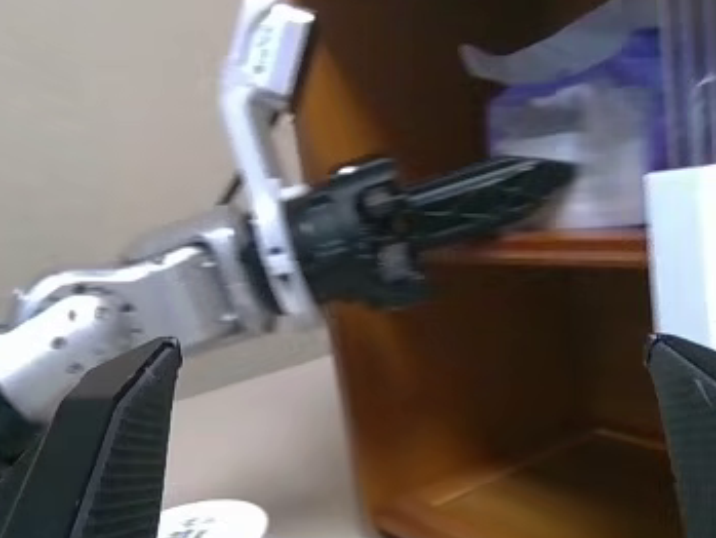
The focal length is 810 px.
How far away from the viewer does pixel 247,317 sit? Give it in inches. Depth: 13.4 in.
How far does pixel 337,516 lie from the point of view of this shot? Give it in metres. The camera is 0.472 m from pixel 337,516.
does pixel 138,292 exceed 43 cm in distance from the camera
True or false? false
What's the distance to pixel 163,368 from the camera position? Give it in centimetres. Pixel 163,368 sits about 10.0 cm away.
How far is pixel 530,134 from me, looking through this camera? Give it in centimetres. Roughly 34.5 cm from the viewpoint.
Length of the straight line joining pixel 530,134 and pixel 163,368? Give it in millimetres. About 273 mm, straight-line.
